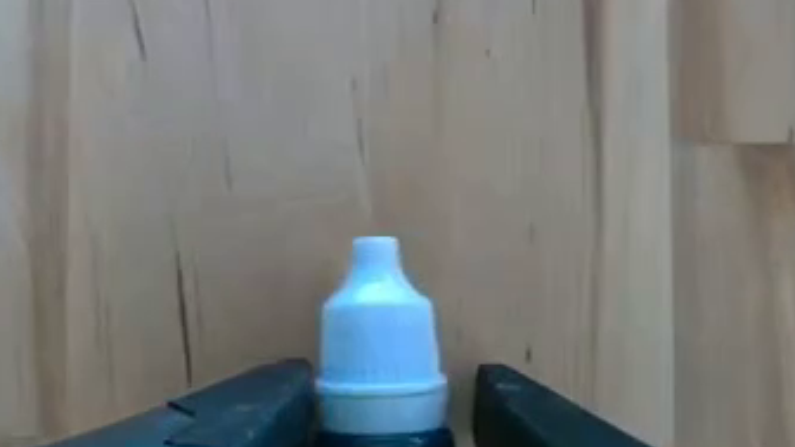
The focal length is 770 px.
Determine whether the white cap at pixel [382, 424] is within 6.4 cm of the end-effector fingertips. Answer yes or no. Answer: yes
